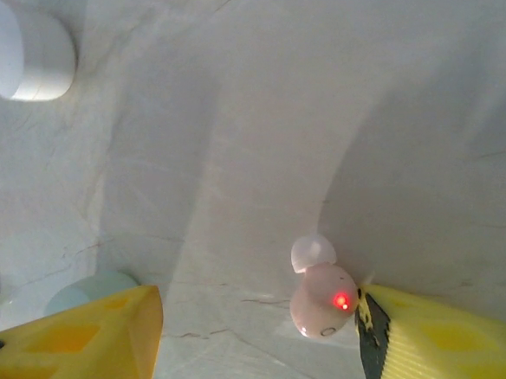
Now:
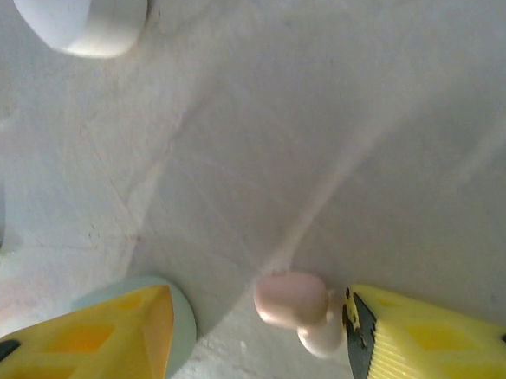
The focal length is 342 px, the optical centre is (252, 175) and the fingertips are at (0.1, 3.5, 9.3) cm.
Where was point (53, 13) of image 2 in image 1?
out of view
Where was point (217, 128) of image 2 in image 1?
[134, 132]
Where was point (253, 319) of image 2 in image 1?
[189, 284]
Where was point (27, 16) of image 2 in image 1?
out of view
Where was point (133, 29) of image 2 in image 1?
[65, 73]
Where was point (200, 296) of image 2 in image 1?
[148, 278]
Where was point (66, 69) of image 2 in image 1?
[29, 120]
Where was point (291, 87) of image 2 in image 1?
[173, 86]
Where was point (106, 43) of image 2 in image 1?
[45, 87]
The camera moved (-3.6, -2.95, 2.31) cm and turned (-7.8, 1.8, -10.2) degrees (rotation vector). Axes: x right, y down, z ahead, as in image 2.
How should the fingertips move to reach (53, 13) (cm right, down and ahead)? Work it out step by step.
Same point in image 1: out of view, so can't triangulate
Estimated depth ≈ 11.0 cm
Right of the camera = (x − centre x) × depth ÷ focal length = (53 − 252) × 11.0 ÷ 342 = -6.4 cm
Down from the camera = (y − centre y) × depth ÷ focal length = (13 − 175) × 11.0 ÷ 342 = -5.2 cm
From the fingertips = (right, down, depth) − fingertips = (-6.4, -5.2, 11.0) − (0.1, 3.5, 9.3) = (-6.5, -8.7, 1.7) cm
If I closed now, would that point be between the fingertips? no
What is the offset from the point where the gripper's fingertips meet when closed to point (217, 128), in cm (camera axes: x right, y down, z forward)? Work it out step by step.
Same point in image 1: (134, 132)
Lens distortion: small
Without the rotation = (134, 132) rotated by (7.8, -1.8, 10.2) degrees = (132, 61)
Shift in x = 132 − 217 = -85 px
Pixels from centre = 132 − 252 = -120 px
Depth = (focal length × move right − pixels from centre × move ahead) ÷ shift = (342 × (-3.6) − (-120) × 2.31) ÷ (-85) = (-1231.2 − (-277.2)) ÷ (-85) = -954 ÷ (-85) = 11.2 cm
Right of the camera = (x − centre x) × depth ÷ focal length = (217 − 252) × 11.2 ÷ 342 = -1.1 cm
Down from the camera = (y − centre y) × depth ÷ focal length = (128 − 175) × 11.2 ÷ 342 = -1.5 cm
From the fingertips = (right, down, depth) − fingertips = (-1.1, -1.5, 11.2) − (0.1, 3.5, 9.3) = (-1.2, -5.0, 1.9) cm
If I closed now, would that point be between the fingertips? no
